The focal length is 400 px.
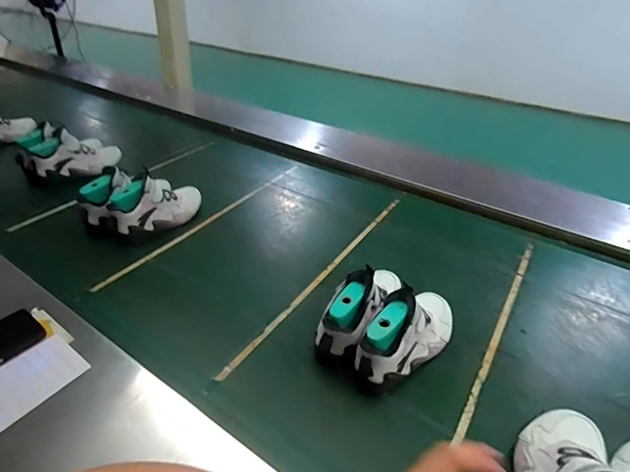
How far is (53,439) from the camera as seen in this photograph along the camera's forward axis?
45.8 centimetres

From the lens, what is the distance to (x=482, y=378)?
2.039 ft

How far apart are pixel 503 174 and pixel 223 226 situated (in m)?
0.740

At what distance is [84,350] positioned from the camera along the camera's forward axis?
567 mm

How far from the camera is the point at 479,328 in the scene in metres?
0.711

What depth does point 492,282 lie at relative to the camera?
81.4 cm

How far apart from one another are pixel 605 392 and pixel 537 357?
0.303 ft

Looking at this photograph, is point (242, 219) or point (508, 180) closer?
point (242, 219)

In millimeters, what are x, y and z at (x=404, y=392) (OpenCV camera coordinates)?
(125, 225, 586)

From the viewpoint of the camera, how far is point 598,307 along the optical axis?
2.524 feet

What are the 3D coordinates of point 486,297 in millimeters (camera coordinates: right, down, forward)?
(314, 114, 778)

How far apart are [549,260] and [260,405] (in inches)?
26.03

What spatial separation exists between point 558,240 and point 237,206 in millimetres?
731

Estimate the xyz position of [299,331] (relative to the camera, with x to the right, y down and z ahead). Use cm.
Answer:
(-2.8, 15.9, 66.8)

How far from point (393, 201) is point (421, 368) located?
0.504 meters

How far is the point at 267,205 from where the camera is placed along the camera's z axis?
99.6 cm

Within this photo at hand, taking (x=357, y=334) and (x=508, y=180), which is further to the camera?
(x=508, y=180)

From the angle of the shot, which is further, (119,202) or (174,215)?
(174,215)

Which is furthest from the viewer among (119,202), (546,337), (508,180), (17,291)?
(508,180)

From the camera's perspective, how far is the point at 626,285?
32.06 inches

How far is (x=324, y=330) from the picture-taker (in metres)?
0.576

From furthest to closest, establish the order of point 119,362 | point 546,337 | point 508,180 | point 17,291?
point 508,180 → point 17,291 → point 546,337 → point 119,362

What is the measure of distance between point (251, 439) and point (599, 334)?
0.603 m
